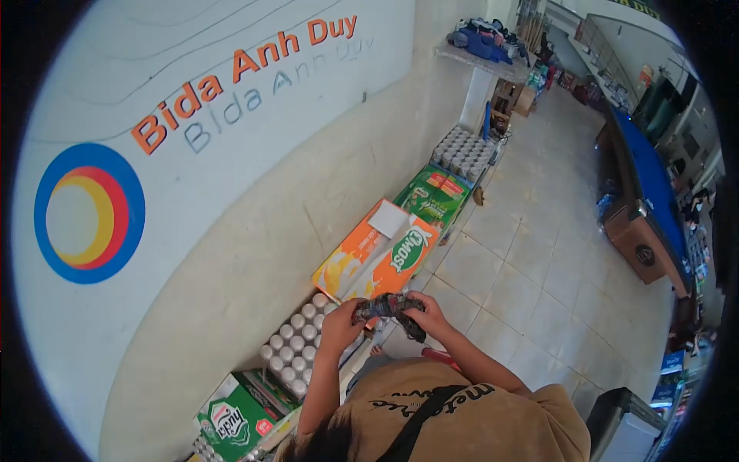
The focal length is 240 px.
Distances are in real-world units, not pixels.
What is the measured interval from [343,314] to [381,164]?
0.501 meters

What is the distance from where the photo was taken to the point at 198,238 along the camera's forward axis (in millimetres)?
281

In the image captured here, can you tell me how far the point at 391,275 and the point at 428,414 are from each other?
0.588 meters

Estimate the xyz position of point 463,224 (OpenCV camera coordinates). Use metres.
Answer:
(0.654, -0.075, 1.630)

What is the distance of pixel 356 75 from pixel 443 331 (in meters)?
0.509

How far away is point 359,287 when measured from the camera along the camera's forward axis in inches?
29.54

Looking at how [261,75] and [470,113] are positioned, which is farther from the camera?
[470,113]

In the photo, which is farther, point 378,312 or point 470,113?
point 470,113

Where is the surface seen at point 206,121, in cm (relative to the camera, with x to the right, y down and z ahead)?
(-19.2, -13.1, 19.8)

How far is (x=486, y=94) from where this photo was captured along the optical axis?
3.345 feet

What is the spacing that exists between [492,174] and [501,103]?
26.12 inches

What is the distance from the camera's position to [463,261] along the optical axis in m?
1.521

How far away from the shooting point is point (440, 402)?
236 mm

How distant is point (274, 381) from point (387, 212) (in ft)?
2.777

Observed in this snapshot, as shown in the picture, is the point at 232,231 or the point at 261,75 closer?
the point at 261,75

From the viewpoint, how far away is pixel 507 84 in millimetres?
1406

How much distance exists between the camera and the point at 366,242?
85.0 centimetres

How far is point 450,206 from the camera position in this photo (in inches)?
41.37

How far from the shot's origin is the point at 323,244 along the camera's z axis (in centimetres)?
73.7

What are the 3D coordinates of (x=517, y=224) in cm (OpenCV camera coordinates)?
(113.4, -7.6, 160.6)

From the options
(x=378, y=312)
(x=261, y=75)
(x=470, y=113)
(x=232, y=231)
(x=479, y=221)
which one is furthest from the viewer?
(x=479, y=221)

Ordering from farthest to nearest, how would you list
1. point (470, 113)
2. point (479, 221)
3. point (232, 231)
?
point (479, 221) > point (470, 113) > point (232, 231)

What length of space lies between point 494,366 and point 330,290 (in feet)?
1.824
